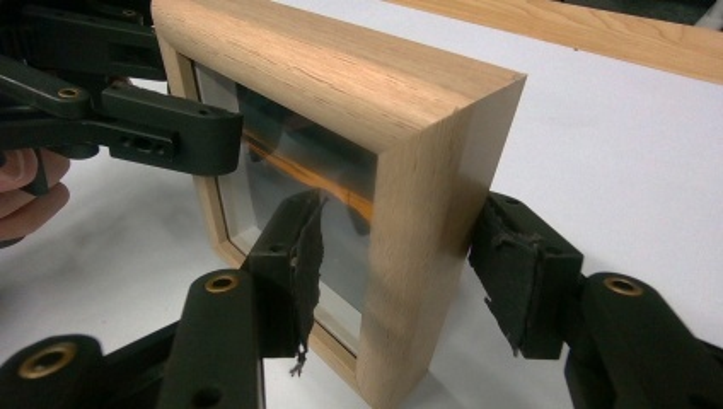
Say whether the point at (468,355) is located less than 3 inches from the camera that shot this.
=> no
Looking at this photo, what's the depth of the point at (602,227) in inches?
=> 6.9 inches
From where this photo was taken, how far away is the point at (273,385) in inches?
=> 6.1 inches
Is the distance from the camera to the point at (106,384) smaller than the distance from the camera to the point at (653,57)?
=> yes
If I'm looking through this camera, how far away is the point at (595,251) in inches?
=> 6.6 inches
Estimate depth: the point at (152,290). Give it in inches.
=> 7.7 inches
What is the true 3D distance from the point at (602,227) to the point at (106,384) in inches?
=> 7.6 inches
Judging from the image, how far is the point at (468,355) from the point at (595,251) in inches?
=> 3.0 inches
